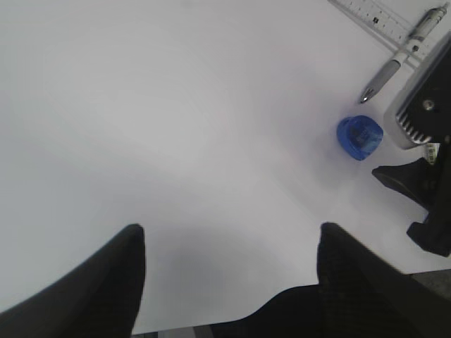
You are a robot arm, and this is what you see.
Find the distance between the sharpener and the camera.
A: 32.0 centimeters
B: 61.0 centimeters
A
How wide should I open the fingers to get around the sharpener?
A: 15.7 centimeters
B: 2.1 centimeters
C: 8.0 centimeters
D: 4.0 centimeters
D
